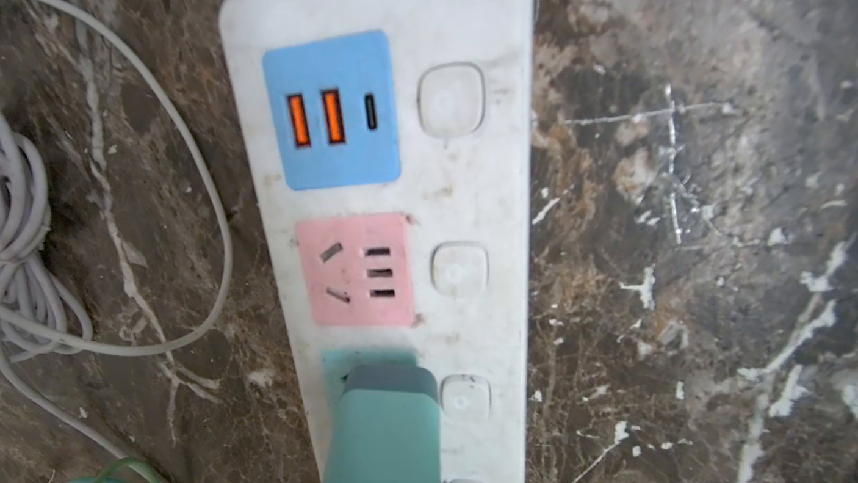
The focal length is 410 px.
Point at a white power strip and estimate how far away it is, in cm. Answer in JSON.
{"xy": [377, 52], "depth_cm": 10.0}
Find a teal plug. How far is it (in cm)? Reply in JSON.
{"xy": [381, 482], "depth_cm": 8.4}
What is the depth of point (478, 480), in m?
0.145
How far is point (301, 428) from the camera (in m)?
0.196
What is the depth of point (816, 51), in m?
0.105
